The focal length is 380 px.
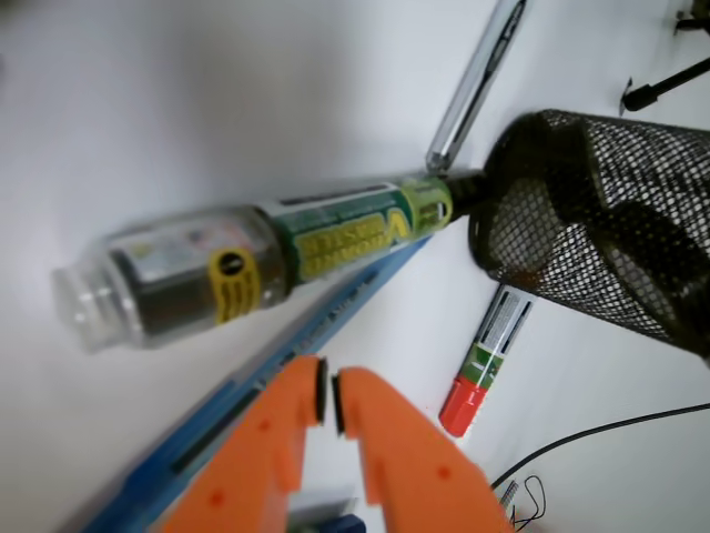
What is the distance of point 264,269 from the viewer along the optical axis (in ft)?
0.227

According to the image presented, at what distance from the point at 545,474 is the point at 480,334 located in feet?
2.715

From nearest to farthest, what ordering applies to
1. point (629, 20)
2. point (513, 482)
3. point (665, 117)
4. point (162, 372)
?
point (162, 372) < point (629, 20) < point (665, 117) < point (513, 482)

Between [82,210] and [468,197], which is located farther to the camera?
[468,197]

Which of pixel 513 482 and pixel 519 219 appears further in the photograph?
pixel 513 482

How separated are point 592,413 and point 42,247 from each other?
2.865 feet

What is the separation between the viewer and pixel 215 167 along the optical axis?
0.078 meters

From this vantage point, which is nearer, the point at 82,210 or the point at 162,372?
the point at 82,210

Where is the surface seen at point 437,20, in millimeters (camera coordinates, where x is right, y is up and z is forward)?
(21, 75, 113)

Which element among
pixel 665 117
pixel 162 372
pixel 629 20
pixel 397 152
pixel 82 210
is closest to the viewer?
pixel 82 210

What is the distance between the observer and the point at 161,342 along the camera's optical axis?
62mm

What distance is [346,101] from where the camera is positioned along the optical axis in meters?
0.097

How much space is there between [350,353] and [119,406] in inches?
2.94

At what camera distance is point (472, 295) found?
8.31 inches

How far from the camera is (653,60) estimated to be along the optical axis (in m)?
0.345

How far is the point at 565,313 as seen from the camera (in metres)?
0.449

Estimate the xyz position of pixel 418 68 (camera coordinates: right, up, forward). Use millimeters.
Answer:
(15, 61, 113)

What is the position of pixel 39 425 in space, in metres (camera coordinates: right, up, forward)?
(-0.062, -0.029, 0.070)

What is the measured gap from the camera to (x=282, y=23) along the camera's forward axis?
0.078m

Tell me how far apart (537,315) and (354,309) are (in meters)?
0.287

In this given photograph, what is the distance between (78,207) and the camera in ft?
0.207

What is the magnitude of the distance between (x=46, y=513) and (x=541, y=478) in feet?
3.335
